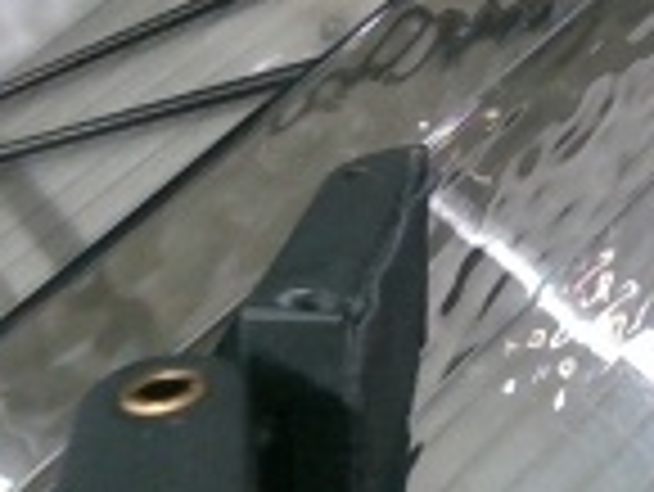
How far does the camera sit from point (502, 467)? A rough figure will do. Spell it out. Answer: Twenty-two centimetres.
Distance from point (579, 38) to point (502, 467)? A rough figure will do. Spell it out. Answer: Nine centimetres.
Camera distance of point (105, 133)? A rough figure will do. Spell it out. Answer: Thirty centimetres.
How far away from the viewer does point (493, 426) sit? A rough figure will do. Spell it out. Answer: Twenty-two centimetres.
